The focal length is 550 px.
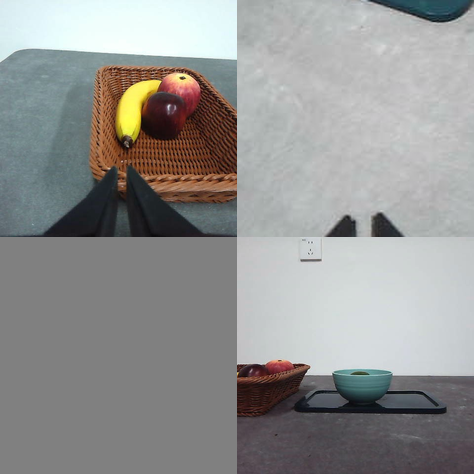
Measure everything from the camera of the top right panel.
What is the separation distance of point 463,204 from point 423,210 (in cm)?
2.5

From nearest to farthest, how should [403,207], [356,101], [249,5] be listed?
[403,207] → [356,101] → [249,5]

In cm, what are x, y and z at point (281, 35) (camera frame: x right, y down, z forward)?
(-5.6, -6.3, 41.6)

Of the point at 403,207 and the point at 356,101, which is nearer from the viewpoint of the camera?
the point at 403,207

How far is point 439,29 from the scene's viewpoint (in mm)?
400

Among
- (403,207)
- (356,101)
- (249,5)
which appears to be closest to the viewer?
(403,207)

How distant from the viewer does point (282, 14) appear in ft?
1.39

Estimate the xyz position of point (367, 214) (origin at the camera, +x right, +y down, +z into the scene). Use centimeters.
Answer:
(0.8, 6.1, 34.7)

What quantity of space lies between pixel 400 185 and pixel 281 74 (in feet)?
0.40

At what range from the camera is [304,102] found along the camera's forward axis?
1.273 ft

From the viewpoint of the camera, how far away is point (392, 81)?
1.266 feet

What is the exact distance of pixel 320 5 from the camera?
0.42m

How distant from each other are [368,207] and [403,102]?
77 millimetres

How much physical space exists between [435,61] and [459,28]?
0.03m

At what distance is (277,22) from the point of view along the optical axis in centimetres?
42.2

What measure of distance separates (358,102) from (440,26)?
86 millimetres

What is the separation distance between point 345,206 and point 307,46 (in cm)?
12.7

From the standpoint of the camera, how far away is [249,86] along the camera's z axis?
39.9 centimetres

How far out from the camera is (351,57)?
1.309ft

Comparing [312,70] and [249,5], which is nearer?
[312,70]

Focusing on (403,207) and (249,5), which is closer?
(403,207)

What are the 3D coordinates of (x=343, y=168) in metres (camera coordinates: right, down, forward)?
(-0.008, 0.033, 0.362)

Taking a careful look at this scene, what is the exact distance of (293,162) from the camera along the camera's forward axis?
0.37 m
